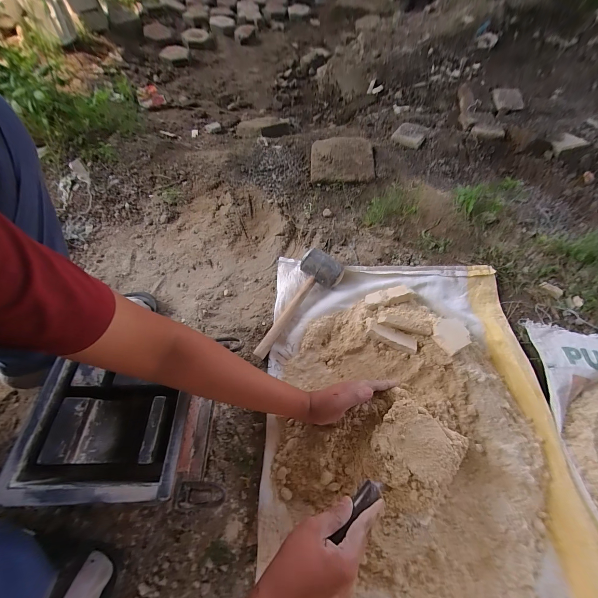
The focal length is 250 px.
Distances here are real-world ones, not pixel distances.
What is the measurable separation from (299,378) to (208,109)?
5.537 ft

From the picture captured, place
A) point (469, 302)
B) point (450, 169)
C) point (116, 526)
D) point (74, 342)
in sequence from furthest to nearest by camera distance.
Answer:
point (450, 169), point (469, 302), point (116, 526), point (74, 342)

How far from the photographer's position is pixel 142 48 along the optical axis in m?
1.654

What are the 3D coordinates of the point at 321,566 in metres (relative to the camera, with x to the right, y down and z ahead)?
(0.023, 0.284, 0.268)

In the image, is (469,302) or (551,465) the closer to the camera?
(551,465)

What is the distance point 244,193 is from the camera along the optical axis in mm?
807

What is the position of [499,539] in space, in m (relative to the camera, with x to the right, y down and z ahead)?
(0.303, 0.364, 0.383)

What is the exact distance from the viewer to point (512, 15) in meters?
1.393

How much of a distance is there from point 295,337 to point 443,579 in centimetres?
43.8

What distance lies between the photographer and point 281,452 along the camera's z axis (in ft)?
1.523

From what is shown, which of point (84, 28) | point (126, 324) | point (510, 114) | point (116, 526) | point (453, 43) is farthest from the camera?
point (84, 28)

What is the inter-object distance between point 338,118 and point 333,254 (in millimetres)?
1133

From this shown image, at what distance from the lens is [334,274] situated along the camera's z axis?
0.586 metres

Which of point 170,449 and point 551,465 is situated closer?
point 170,449

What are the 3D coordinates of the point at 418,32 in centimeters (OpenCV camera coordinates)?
(72.7, -161.8, 153.3)

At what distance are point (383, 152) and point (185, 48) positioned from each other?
5.907ft

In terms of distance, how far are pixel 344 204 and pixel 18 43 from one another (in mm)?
2250

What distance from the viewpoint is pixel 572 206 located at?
0.800m

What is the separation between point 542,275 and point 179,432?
0.897m

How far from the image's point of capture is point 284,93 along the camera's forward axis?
1620 mm

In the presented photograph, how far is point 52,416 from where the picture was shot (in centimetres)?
39.7

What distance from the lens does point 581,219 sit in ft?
2.520

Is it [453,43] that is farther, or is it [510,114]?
[453,43]
